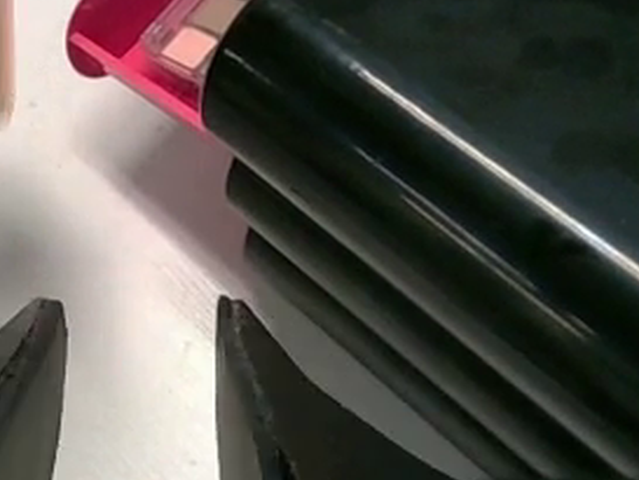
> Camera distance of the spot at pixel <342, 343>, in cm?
36.6 cm
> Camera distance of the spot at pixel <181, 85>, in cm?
35.9 cm
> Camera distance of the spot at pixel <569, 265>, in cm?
22.9 cm
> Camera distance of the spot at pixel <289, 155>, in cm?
25.9 cm
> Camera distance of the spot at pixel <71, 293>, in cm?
41.9 cm
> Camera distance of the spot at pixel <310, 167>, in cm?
25.6 cm
